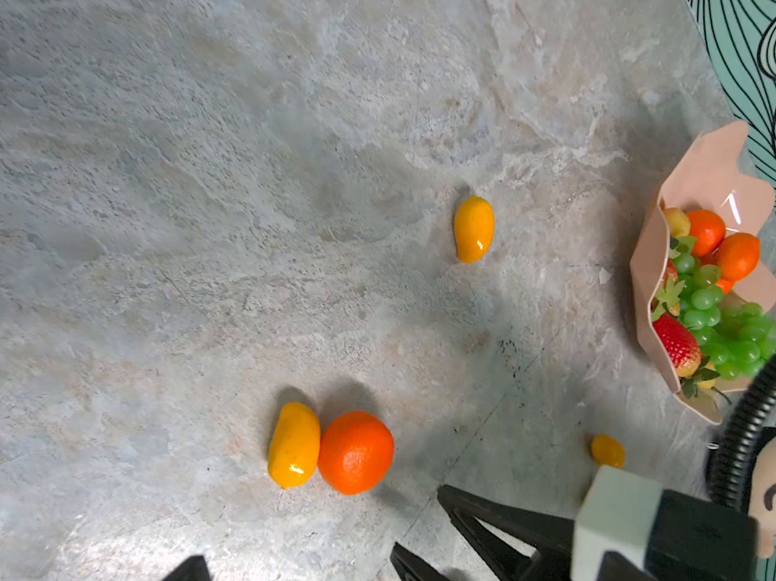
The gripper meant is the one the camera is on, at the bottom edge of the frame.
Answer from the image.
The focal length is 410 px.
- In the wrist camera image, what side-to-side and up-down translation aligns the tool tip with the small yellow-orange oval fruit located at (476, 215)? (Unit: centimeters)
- right: 4.5 centimeters and up: 3.6 centimeters
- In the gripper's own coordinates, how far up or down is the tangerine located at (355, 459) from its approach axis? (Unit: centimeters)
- down: 6.0 centimeters
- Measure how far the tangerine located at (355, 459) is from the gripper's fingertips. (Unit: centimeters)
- roughly 11.9 centimeters
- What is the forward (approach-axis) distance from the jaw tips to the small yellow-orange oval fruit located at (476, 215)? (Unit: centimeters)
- roughly 20.2 centimeters
